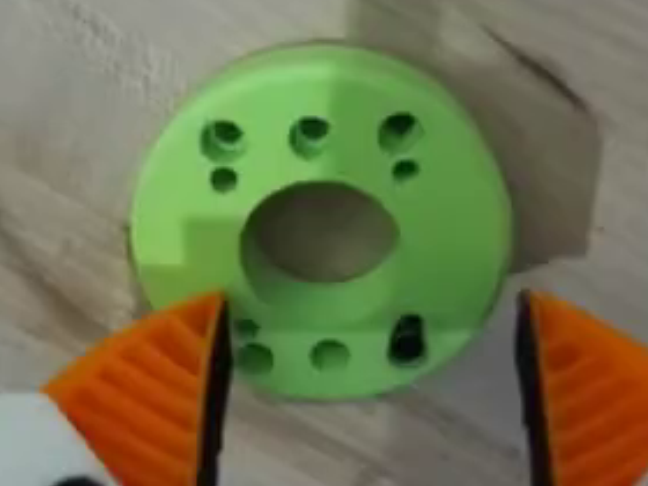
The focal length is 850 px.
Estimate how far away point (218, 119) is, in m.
0.179
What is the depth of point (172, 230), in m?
0.193
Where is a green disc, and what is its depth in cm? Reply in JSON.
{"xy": [315, 116], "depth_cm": 17.9}
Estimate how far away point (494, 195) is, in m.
0.188
